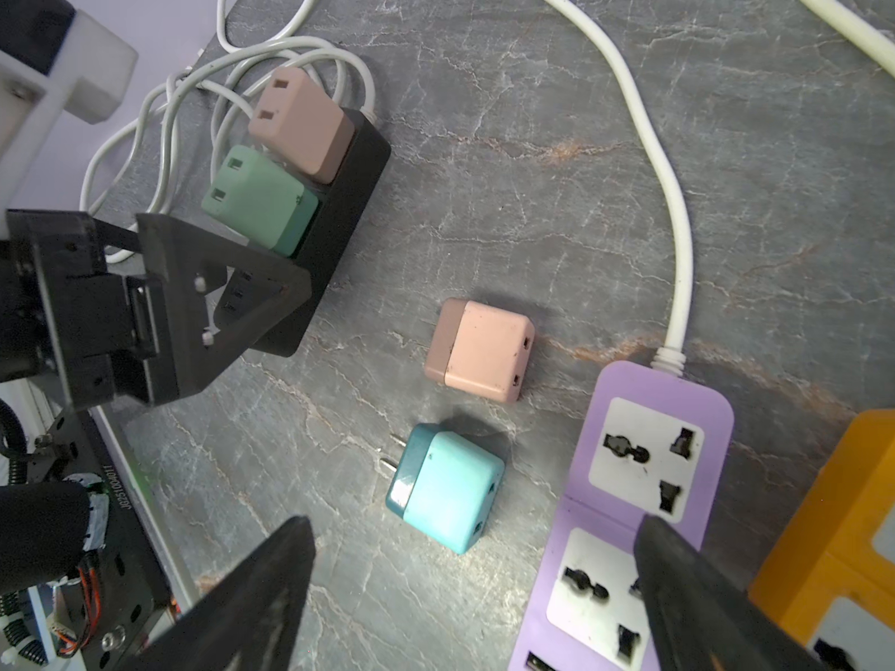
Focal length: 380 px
<question>If something were placed exactly halfway between the green plug near (256, 199) and the teal plug near (446, 478), would it appear to the left of the green plug near (256, 199)?</question>
<answer>no</answer>
<question>Does the teal plug near (446, 478) sit sideways between the green plug near (256, 199) and the image's left edge?</question>
<answer>no</answer>
